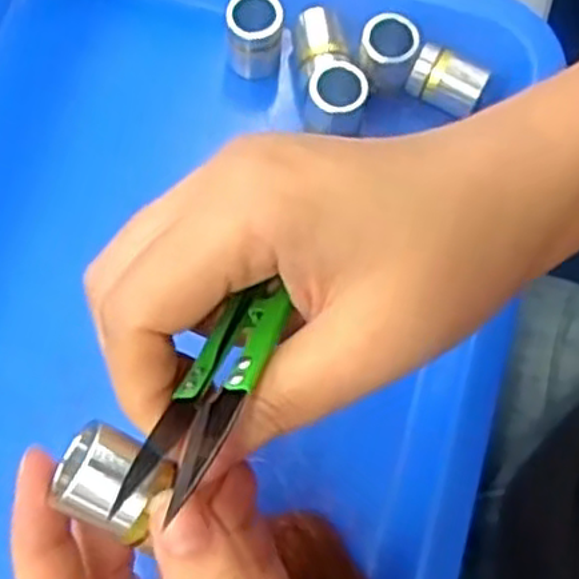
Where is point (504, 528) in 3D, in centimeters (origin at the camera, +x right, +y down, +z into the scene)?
(10.2, 11.4, 39.5)

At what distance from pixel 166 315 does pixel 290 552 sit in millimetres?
125

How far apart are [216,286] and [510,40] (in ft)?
0.71

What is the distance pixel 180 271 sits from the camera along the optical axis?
178 mm

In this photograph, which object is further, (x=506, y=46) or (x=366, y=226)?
(x=506, y=46)

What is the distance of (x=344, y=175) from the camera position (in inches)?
7.26

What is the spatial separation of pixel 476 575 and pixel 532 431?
0.10 m

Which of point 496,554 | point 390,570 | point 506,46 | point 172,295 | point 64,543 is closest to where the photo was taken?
point 172,295

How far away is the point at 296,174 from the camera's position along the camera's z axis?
0.18 m

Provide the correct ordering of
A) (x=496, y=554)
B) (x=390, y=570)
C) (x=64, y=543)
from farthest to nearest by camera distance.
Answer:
(x=496, y=554) → (x=390, y=570) → (x=64, y=543)

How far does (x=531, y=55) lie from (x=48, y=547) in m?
0.26

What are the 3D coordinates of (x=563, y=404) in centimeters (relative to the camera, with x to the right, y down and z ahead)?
(15.9, 6.7, 48.5)

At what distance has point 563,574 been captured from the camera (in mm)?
347

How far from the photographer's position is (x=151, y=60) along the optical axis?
36.3cm

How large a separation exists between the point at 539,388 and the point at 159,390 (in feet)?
1.16

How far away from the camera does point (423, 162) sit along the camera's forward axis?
0.20 meters

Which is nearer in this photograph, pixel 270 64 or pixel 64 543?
pixel 64 543

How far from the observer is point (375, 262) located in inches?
7.28

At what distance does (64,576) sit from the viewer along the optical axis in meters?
0.20

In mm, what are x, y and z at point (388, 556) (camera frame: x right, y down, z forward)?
(36, 96, 297)

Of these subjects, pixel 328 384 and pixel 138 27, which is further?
pixel 138 27

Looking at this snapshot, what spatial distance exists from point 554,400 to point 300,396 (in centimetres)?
33.4

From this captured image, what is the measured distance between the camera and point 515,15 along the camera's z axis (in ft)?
1.11
